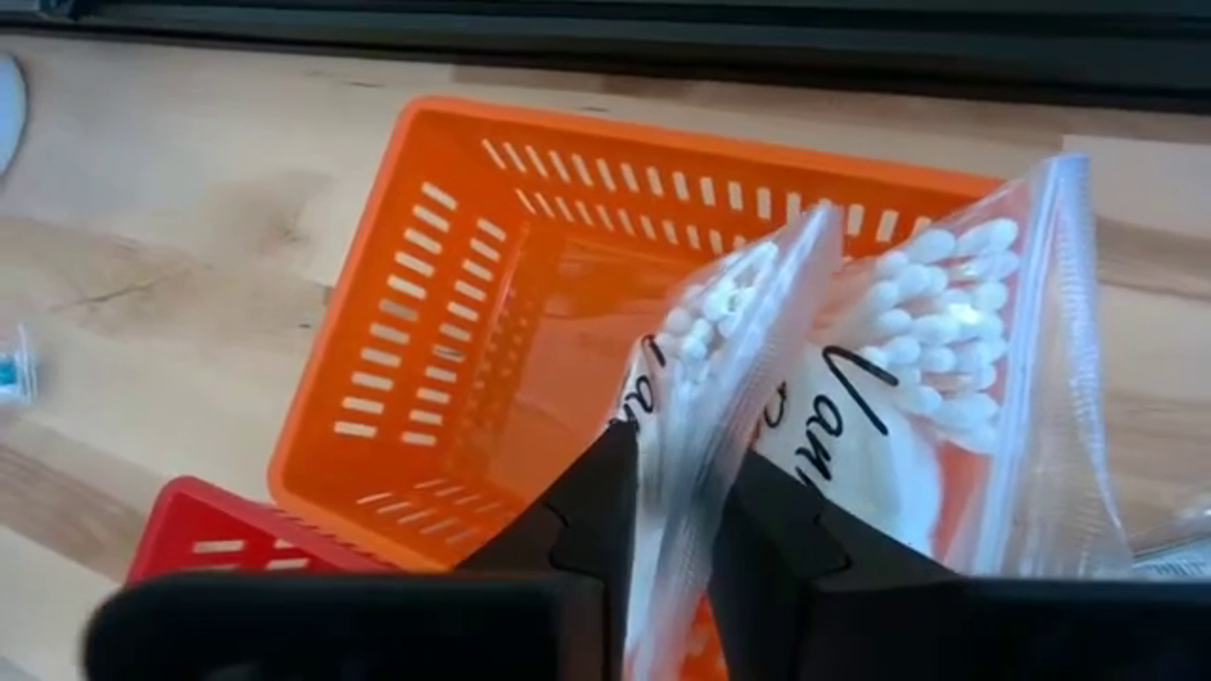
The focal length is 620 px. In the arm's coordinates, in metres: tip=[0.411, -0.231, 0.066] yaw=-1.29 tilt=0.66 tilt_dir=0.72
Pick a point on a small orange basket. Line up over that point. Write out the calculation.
Small orange basket: at (473, 284)
Where the gripper would land: (664, 447)
Offset right in the image ≈ -0.071 m
Offset up in the image ≈ 0.055 m
Image right, in the arm's axes = (cos(yaw), sin(yaw)) = (cos(-1.29), sin(-1.29)) = (0.277, -0.961)
Image up, in the arm's axes = (-sin(yaw), cos(yaw)) = (0.961, 0.277)
Move = offset right × image right + offset up × image up = -0.071 × (0.277, -0.961) + 0.055 × (0.961, 0.277) = (0.033, 0.083) m
New position = tip + move = (0.411, -0.231) + (0.033, 0.083) = (0.444, -0.148) m
Distance to move = √(0.033² + 0.083²) = 0.089 m
Lined up before the move (within 0.02 m)? 0.089 ≥ 0.02, so no
